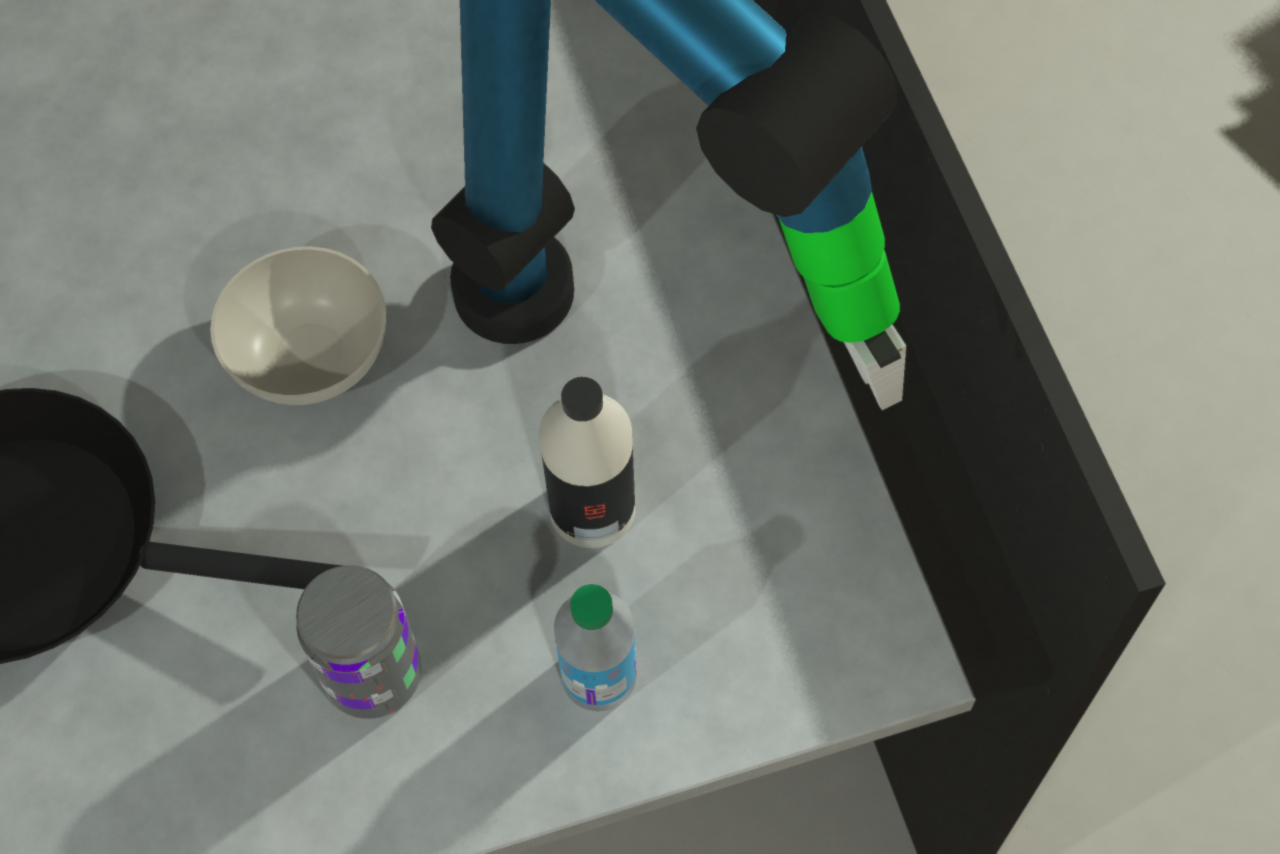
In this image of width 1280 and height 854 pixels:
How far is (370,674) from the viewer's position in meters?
1.344

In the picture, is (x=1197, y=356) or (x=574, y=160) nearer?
(x=574, y=160)

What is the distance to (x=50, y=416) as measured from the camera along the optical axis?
60.15 inches

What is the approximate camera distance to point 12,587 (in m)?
1.482

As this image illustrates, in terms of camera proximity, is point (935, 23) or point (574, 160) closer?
point (574, 160)

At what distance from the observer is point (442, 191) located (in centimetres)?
165.3

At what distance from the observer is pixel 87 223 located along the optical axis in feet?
5.392

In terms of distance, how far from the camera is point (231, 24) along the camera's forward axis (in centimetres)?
174.2

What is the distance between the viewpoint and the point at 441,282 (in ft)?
5.282

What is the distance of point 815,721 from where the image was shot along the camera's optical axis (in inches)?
56.10

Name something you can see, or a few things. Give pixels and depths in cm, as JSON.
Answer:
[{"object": "jar", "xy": [358, 641], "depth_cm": 131.9}]

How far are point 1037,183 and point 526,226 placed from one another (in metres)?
1.414

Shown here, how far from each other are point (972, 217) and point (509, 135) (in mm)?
365

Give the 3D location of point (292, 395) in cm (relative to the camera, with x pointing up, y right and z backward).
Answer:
(2.5, -28.1, -149.6)

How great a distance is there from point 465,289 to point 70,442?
351mm

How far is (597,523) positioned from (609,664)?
0.477ft

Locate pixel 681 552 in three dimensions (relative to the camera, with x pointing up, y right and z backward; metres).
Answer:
(-0.101, 0.033, -1.491)
